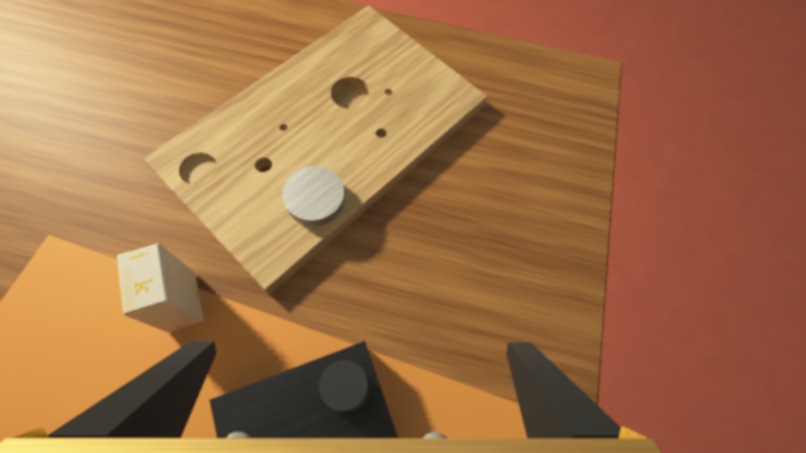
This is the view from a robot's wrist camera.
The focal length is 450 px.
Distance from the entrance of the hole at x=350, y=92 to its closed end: 1 centimetre
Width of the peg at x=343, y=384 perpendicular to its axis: 2 centimetres
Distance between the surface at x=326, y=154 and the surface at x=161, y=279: 13 centimetres
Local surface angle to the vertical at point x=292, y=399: 90 deg
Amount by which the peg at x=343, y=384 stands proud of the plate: 3 centimetres
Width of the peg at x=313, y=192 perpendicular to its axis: 4 centimetres
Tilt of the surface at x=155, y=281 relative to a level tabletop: 1 deg
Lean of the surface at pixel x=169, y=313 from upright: 0 deg
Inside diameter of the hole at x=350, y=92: 3 centimetres
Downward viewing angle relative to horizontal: 67 deg
